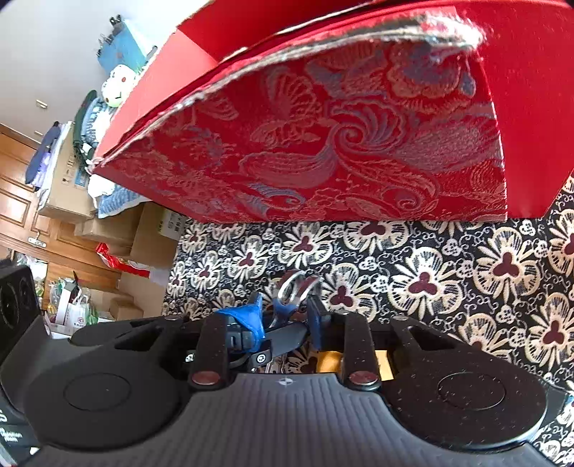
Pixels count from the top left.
Operator: How far does the spot at pixel (314,171) lie from the point of view of this shot?
Robot: 114 millimeters
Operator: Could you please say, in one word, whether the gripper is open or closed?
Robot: Closed
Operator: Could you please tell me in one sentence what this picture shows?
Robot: A black robotic gripper is held over a floral-patterned surface beside a red box with a paisley design, in a cluttered room.
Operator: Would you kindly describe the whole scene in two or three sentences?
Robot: A black gripper with some blue parts reaches in from the bottom of the view, over a surface covered in a black, white and dark red floral pattern. A large red box with a paisley pattern on its side stands across the top. In the background on the left, there are cardboard boxes, fabric items and a brown panelled wooden surface in a tilted view of the room.
Operator: Determine the distance from the spot at pixel (144,282) to the spot at pixel (89,233).
Robot: 943 millimeters
